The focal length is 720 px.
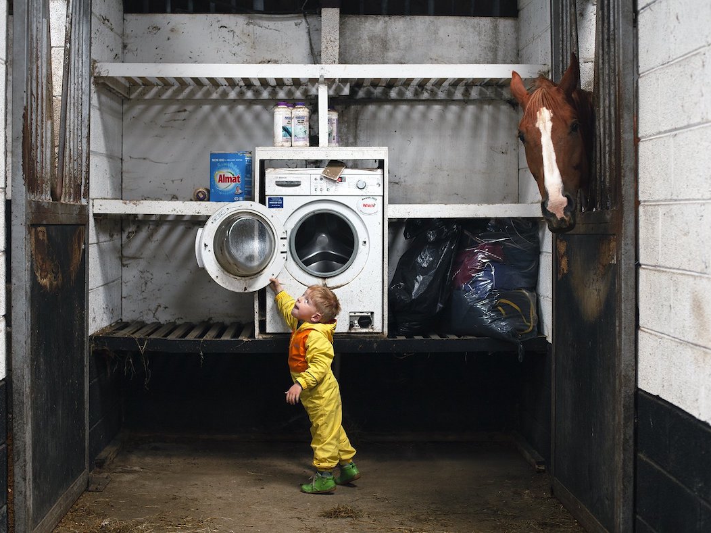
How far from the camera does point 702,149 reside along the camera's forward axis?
2.22 m

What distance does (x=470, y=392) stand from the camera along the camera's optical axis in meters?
4.54

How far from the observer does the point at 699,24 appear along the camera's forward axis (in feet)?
7.32

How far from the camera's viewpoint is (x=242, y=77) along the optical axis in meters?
3.84

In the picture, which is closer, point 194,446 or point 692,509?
point 692,509

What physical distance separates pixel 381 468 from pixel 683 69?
2.60m

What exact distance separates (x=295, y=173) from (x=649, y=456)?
7.04ft

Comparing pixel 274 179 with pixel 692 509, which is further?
pixel 274 179

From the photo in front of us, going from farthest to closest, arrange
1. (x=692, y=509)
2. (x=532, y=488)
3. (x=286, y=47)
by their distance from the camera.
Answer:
(x=286, y=47) > (x=532, y=488) > (x=692, y=509)

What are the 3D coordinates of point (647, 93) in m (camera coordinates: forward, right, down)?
(2.60, 1.04, -0.62)

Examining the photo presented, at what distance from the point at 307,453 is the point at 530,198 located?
1988 mm

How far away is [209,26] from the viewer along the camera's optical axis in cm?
444

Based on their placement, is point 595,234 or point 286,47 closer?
point 595,234

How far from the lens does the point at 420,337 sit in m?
3.94

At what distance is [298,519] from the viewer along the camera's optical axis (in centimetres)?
332

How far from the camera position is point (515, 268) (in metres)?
4.02

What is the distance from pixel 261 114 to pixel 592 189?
7.20 ft

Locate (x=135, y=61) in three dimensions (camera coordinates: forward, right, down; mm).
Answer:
(4426, -1351, -1261)

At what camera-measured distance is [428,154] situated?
15.0 ft

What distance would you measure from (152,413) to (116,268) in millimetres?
925

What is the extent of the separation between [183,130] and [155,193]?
432 millimetres

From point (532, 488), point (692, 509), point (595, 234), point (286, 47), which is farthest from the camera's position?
point (286, 47)

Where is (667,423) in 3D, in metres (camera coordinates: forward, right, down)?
(2.46, 1.05, 0.53)
